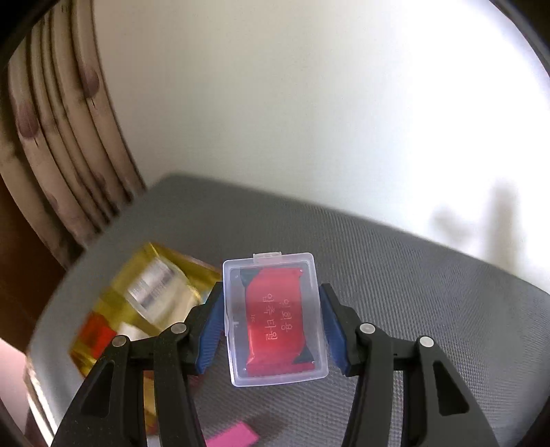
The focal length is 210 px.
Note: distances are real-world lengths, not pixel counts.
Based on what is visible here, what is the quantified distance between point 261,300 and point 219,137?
0.420 m

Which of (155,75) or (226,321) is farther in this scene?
(155,75)

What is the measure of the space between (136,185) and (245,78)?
62.7 centimetres

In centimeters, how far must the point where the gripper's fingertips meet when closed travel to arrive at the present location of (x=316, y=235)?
26.4

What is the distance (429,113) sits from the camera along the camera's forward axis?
201 millimetres

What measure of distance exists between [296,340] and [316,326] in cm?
1.2

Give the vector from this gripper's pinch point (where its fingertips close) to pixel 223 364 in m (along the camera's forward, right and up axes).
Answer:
(0.135, -0.076, -0.164)

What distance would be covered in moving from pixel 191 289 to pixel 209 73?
0.395m

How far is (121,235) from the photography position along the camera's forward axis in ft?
1.343

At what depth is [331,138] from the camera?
0.315m

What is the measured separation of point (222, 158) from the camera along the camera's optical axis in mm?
460

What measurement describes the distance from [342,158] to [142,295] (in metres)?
0.395

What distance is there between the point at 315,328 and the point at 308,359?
0.016m

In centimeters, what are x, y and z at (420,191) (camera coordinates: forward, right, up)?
(29.2, 25.3, 7.3)

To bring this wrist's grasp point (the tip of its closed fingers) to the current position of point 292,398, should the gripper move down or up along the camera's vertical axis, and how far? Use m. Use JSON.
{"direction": "down", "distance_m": 0.198}

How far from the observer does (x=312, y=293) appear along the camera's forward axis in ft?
0.325

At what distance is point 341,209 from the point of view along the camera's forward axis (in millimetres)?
407

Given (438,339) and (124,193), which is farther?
(124,193)

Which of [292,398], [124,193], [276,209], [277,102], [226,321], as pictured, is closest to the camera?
[226,321]

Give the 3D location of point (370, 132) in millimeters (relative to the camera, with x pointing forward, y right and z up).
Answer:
(274, 151, 158)

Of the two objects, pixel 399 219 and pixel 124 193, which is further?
pixel 124 193

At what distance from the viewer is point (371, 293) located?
1.014ft

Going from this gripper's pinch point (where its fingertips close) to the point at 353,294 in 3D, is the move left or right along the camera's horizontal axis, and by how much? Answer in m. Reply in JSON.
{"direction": "right", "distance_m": 0.129}

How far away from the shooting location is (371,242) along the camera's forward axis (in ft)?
1.210

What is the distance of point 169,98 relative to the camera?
38.2cm

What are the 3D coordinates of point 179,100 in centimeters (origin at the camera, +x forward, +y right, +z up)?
(38.0, -22.0, 30.9)

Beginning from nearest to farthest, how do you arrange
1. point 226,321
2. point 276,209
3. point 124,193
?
point 226,321, point 276,209, point 124,193
